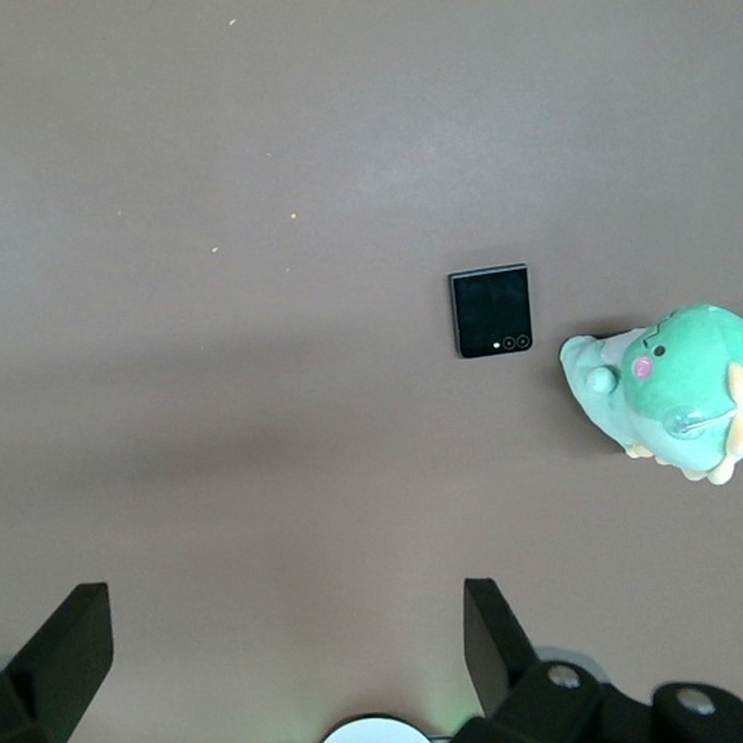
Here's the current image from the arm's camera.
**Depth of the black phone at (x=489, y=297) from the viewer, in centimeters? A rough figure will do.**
Approx. 57 cm.

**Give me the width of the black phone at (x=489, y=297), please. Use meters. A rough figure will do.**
Approx. 0.07 m.

